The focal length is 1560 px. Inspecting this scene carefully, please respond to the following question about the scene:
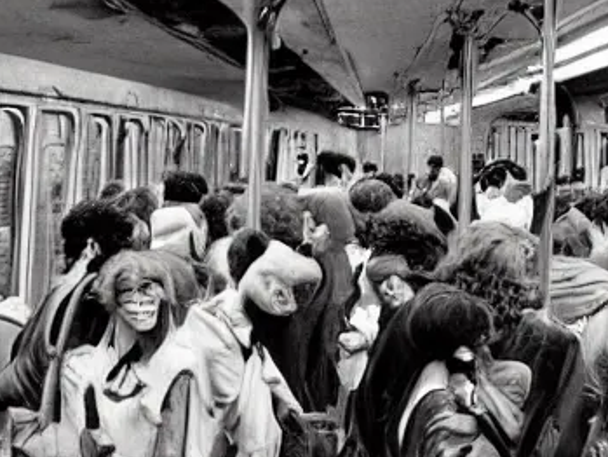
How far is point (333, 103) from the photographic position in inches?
919

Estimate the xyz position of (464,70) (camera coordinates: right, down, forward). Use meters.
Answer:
(1.00, -0.98, 9.78)

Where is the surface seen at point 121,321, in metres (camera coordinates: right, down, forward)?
(-0.46, 0.24, 3.93)

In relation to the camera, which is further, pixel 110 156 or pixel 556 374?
pixel 110 156

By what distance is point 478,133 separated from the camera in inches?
910

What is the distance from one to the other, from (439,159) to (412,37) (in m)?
3.56

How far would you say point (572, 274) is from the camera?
530 cm

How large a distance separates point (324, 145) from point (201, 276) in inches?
733

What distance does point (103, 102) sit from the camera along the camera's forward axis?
10.2 meters

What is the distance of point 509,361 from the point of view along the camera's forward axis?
395cm

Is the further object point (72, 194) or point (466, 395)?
point (72, 194)

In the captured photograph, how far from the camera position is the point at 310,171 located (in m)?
16.9

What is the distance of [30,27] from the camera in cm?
693

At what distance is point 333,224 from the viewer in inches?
280

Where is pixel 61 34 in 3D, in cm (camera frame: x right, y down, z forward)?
(-116, -92, 751)

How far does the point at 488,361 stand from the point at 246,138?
7.48 feet

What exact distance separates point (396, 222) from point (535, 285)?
974 millimetres

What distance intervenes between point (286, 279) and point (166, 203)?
107 inches

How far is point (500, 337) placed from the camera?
409cm

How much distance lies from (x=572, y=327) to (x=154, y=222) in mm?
3087

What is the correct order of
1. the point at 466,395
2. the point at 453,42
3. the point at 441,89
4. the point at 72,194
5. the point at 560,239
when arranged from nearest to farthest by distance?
the point at 466,395 → the point at 560,239 → the point at 72,194 → the point at 453,42 → the point at 441,89

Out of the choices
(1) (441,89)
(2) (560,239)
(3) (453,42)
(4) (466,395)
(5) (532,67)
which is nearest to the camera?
(4) (466,395)

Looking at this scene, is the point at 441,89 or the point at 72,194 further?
the point at 441,89
